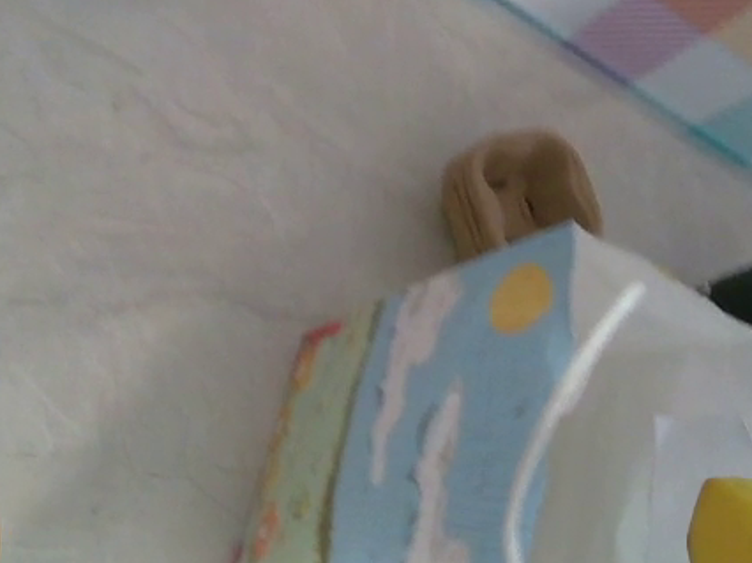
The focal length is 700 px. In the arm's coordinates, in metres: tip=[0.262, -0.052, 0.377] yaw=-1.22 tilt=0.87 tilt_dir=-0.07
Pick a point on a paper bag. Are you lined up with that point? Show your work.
Paper bag: at (489, 484)
Spot straight below the gripper: (73, 491)
Error right in the picture ~ 0.110 m
Error up in the picture ~ 0.003 m
Picture right, in the arm's axes = (cos(yaw), sin(yaw)) = (cos(-1.22), sin(-1.22)) = (0.344, -0.939)
Picture up, in the arm's axes = (-sin(yaw), cos(yaw)) = (0.939, 0.344)
Move = error right * picture right + error up * picture up = 0.110 * (0.344, -0.939) + 0.003 * (0.939, 0.344) = (0.041, -0.102) m
Goal = tip + move = (0.262, -0.052) + (0.041, -0.102) = (0.303, -0.154) m
Distance to move = sqrt(0.041**2 + (-0.102)**2) = 0.110 m
Lined up (within 0.02 m)? 0.110 >= 0.02, so no
